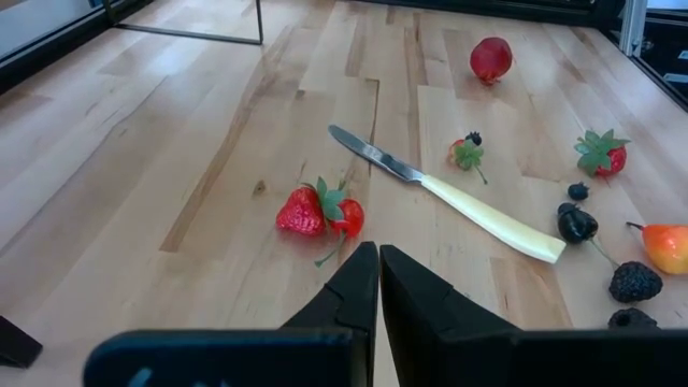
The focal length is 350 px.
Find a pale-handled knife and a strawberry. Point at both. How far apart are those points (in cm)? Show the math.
Pale-handled knife: pixel (539, 245), depth ≈ 23.3 cm
Strawberry: pixel (603, 149), depth ≈ 29.8 cm
Offset in the image plane ≈ 11.8 cm
Depth offset = 29.8 - 23.3 = 6.5 cm
Straight-line distance = √(offset in the image plane² + depth offset²) = √(11.8² + 6.5²) = 13.5 cm
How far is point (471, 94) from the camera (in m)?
0.398
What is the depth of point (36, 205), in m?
0.241
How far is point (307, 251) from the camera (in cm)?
23.1
